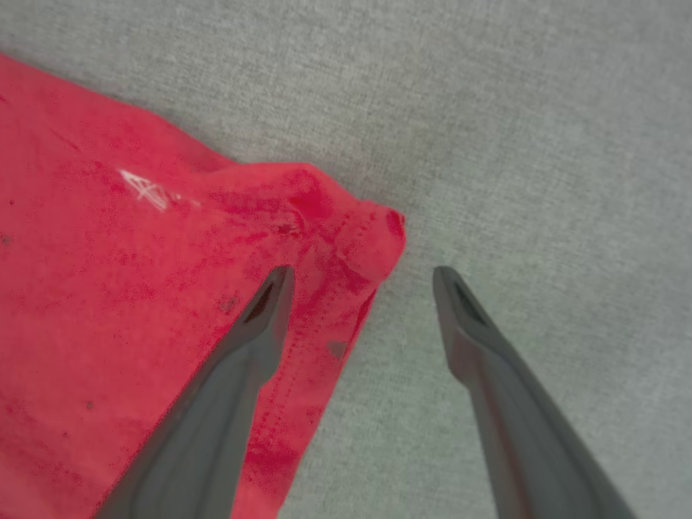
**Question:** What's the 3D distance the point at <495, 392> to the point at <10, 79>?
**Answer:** approximately 0.155 m

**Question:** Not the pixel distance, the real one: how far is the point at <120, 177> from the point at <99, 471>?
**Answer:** approximately 0.107 m

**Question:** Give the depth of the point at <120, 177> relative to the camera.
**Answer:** approximately 0.109 m

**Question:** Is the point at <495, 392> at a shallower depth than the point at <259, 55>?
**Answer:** yes

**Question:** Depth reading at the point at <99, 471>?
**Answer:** approximately 0.129 m

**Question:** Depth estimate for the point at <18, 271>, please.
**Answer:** approximately 0.115 m

